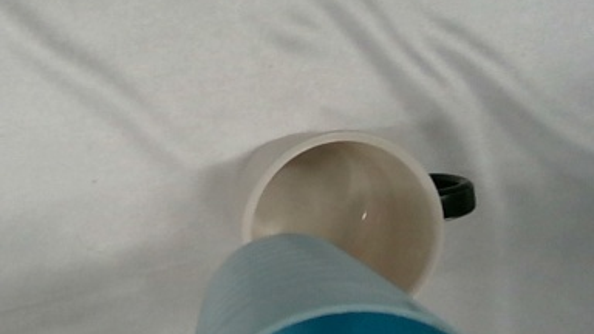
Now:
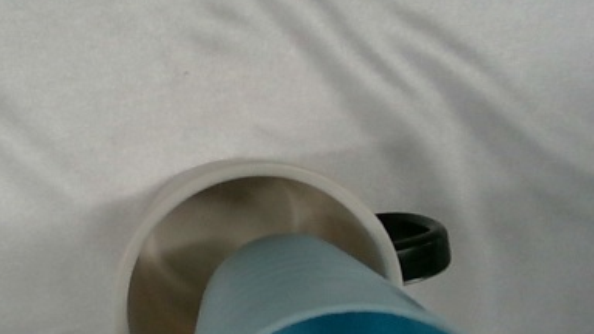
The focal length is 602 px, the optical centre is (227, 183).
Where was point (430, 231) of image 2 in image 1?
[460, 183]
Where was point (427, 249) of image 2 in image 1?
[458, 196]
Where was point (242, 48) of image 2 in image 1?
[313, 47]
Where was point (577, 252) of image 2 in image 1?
[572, 208]
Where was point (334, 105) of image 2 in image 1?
[384, 92]
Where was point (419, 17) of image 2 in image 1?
[451, 23]
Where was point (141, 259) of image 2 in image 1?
[236, 208]
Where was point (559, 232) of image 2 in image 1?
[558, 192]
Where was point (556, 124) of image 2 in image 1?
[556, 107]
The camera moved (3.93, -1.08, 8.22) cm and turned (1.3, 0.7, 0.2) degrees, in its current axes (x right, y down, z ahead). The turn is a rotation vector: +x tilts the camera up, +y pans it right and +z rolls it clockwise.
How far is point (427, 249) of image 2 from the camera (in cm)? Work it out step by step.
Match in image 1: (458, 196)
Lens distortion: small
With the camera's turn undone = (458, 196) rotated by (-1.3, -0.7, -0.2) degrees = (450, 209)
Parallax in y = 209 - 249 = -40 px
Pixels from centre = 209 - 183 = 26 px
Depth = (focal length * move down - pixels from centre * move ahead) / parallax = (602 * (-1.08) - 26 * 8.22) / (-40) = (-650.16 - 213.72) / (-40) = -863.88 / (-40) = 21.6 cm
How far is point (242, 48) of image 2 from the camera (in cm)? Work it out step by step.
Match in image 1: (313, 47)
Lens distortion: small
With the camera's turn undone = (313, 47) rotated by (-1.3, -0.7, -0.2) degrees = (305, 61)
Parallax in x = 305 - 242 = 63 px
Pixels from centre = 305 - 227 = 78 px
Depth = (focal length * move right - pixels from centre * move ahead) / parallax = (602 * 3.93 - 78 * 8.22) / 63 = (2365.86 - 641.16) / 63 = 1724.7 / 63 = 27.4 cm
